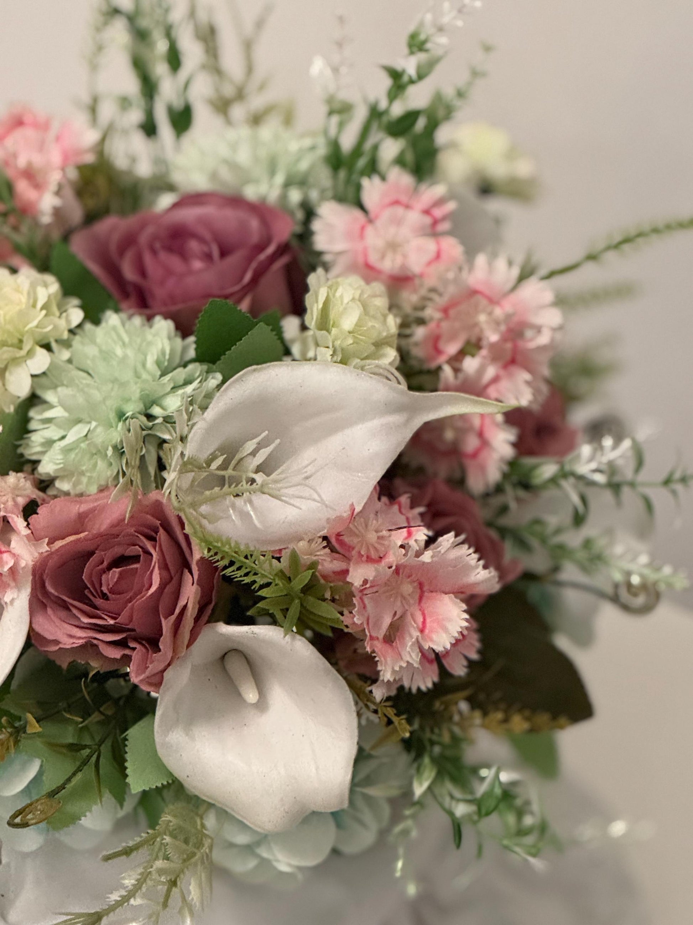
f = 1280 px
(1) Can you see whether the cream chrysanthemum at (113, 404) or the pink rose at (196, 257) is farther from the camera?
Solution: the pink rose
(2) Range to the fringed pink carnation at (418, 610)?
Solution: 406 mm
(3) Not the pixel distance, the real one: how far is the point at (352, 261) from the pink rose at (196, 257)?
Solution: 63 mm
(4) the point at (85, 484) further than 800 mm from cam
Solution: no
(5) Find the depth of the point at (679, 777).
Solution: 629 mm
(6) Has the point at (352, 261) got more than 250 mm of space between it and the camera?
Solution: yes
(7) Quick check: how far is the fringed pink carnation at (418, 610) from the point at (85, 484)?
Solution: 117 mm
